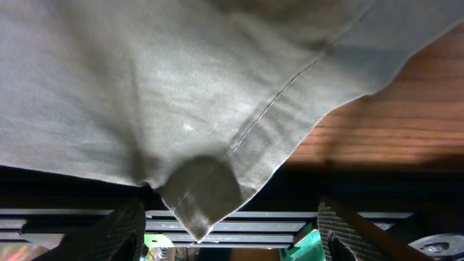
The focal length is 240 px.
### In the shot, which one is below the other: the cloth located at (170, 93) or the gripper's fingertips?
the gripper's fingertips

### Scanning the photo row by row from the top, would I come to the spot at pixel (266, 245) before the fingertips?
no

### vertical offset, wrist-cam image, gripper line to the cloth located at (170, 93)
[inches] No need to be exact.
2 in up

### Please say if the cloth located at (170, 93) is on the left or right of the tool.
left

